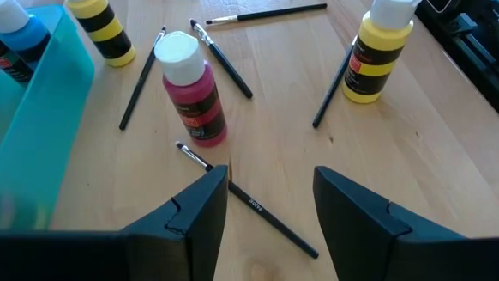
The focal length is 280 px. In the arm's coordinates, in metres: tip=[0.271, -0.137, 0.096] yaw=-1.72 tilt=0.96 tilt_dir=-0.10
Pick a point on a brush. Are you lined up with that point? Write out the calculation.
Brush: at (250, 203)
Going straight down, the gripper lands at: (269, 240)
Gap right in the picture ≈ -0.012 m
Gap up in the picture ≈ 0.026 m
Picture right, in the arm's axes = (cos(yaw), sin(yaw)) = (cos(-1.72), sin(-1.72)) = (-0.149, -0.989)
Picture up, in the arm's axes = (-sin(yaw), cos(yaw)) = (0.989, -0.149)
Move = gap right * picture right + gap up * picture up = -0.012 * (-0.149, -0.989) + 0.026 * (0.989, -0.149) = (0.028, 0.008) m
Goal = tip + move = (0.271, -0.137) + (0.028, 0.008) = (0.299, -0.129) m
Length of the move = sqrt(0.028^2 + 0.008^2) = 0.029 m
Lined up (within 0.02 m)? 0.029 >= 0.02, so no
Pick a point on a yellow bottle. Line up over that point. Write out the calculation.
Yellow bottle: at (379, 41)
Going straight down, the gripper lands at: (269, 240)
Gap right in the picture ≈ 0.082 m
Gap up in the picture ≈ 0.112 m
Picture right, in the arm's axes = (cos(yaw), sin(yaw)) = (cos(-1.72), sin(-1.72)) = (-0.149, -0.989)
Picture up, in the arm's axes = (-sin(yaw), cos(yaw)) = (0.989, -0.149)
Move = gap right * picture right + gap up * picture up = 0.082 * (-0.149, -0.989) + 0.112 * (0.989, -0.149) = (0.099, -0.098) m
Goal = tip + move = (0.271, -0.137) + (0.099, -0.098) = (0.370, -0.235) m
Length of the move = sqrt(0.099^2 + (-0.098)^2) = 0.139 m
Already lined up (within 0.02 m)? 0.139 >= 0.02, so no
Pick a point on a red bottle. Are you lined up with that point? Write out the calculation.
Red bottle: at (192, 92)
Going straight down, the gripper lands at: (269, 240)
Gap right in the picture ≈ -0.046 m
Gap up in the picture ≈ 0.075 m
Picture right, in the arm's axes = (cos(yaw), sin(yaw)) = (cos(-1.72), sin(-1.72)) = (-0.149, -0.989)
Picture up, in the arm's axes = (-sin(yaw), cos(yaw)) = (0.989, -0.149)
Move = gap right * picture right + gap up * picture up = -0.046 * (-0.149, -0.989) + 0.075 * (0.989, -0.149) = (0.081, 0.034) m
Goal = tip + move = (0.271, -0.137) + (0.081, 0.034) = (0.352, -0.103) m
Length of the move = sqrt(0.081^2 + 0.034^2) = 0.088 m
Lined up (within 0.02 m)? 0.088 >= 0.02, so no
